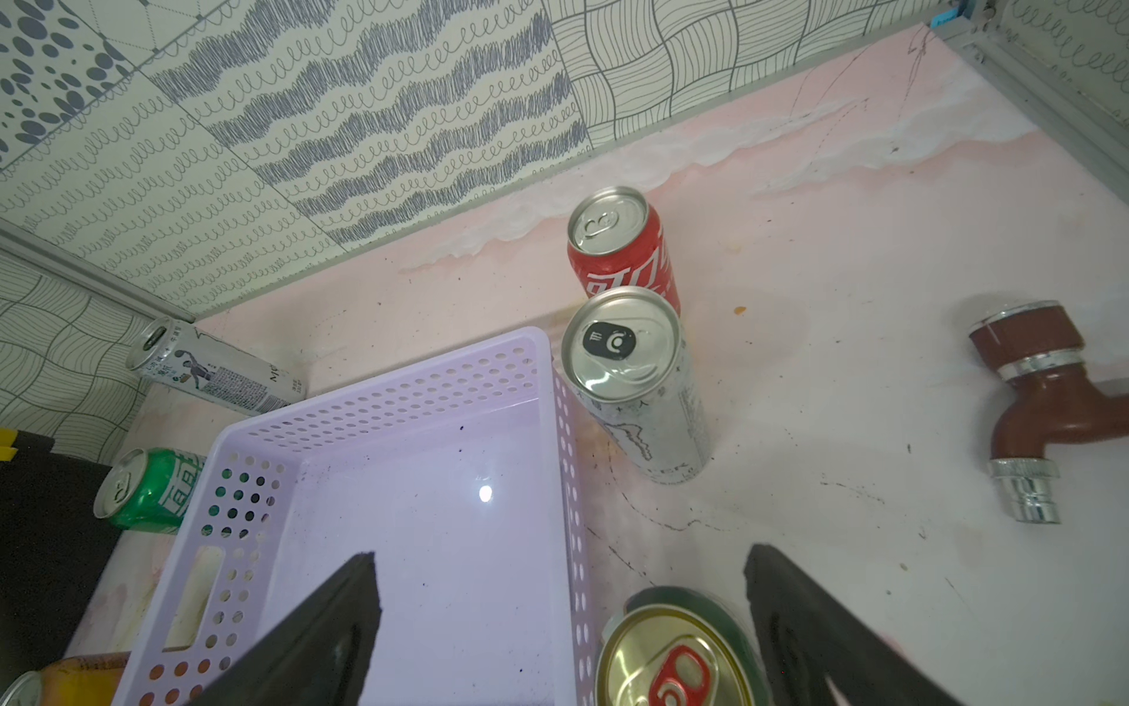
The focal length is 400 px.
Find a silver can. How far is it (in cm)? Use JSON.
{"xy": [625, 356], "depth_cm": 17.0}
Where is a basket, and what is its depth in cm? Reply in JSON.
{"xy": [421, 466], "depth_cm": 36.2}
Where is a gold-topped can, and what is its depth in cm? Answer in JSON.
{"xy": [676, 655], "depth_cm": 14.1}
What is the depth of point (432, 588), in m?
0.306
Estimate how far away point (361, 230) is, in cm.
59.8
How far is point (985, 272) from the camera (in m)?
0.262
